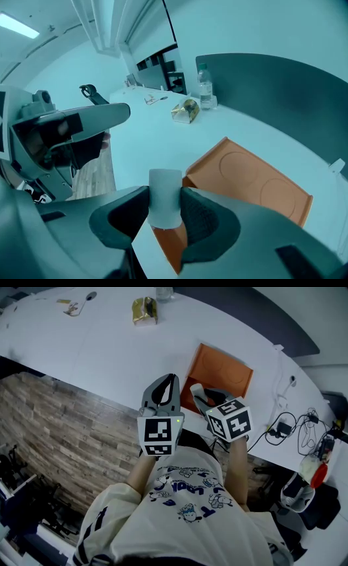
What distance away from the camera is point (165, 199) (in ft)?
0.309

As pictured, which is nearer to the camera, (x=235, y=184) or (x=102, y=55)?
(x=235, y=184)

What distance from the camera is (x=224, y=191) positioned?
0.166 m

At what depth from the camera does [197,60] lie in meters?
0.413

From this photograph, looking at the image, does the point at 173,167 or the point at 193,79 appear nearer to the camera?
the point at 173,167

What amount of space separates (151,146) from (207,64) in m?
0.445

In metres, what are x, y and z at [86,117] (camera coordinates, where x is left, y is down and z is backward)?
(0.084, -0.021, -0.076)

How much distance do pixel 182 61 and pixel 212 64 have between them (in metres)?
0.645

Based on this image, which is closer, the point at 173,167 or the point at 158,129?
the point at 173,167

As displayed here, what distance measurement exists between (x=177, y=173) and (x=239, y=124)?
38.9cm

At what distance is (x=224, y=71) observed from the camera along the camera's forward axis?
0.352 metres

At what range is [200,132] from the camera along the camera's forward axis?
0.394 meters

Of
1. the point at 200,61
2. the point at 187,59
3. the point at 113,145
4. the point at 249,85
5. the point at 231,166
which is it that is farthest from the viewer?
the point at 187,59

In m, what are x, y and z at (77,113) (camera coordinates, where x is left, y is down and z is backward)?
(0.090, -0.024, -0.069)

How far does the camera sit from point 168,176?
9.8 centimetres

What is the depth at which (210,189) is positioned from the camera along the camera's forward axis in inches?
6.88

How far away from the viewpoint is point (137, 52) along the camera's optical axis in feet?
4.908

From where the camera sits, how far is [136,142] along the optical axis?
1.460 ft

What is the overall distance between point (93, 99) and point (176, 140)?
41.25 inches

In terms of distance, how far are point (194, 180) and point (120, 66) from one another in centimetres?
347.4

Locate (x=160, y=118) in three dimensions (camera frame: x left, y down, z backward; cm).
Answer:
(7.0, -11.2, -54.0)

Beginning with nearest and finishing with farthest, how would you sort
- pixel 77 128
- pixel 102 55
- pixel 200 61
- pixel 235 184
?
pixel 77 128, pixel 235 184, pixel 200 61, pixel 102 55

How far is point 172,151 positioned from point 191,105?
247mm
